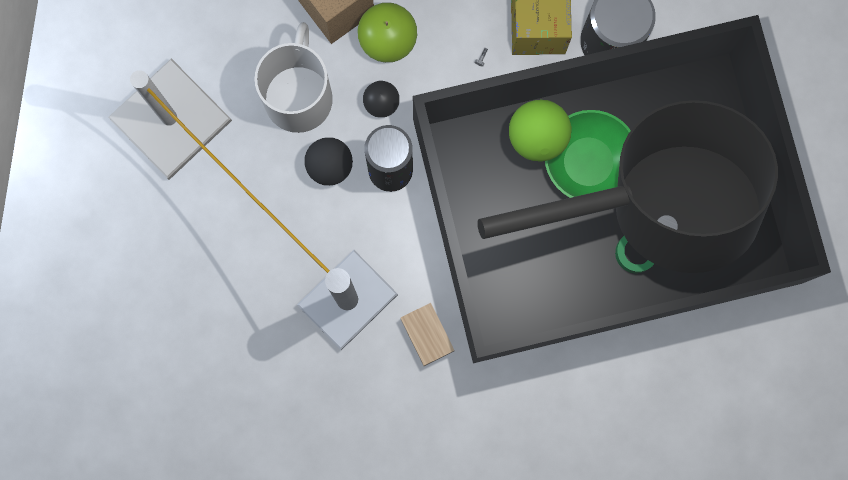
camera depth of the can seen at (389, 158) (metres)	1.55
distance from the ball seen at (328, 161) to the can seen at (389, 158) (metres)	0.11
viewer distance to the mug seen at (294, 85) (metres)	1.69
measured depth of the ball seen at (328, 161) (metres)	1.63
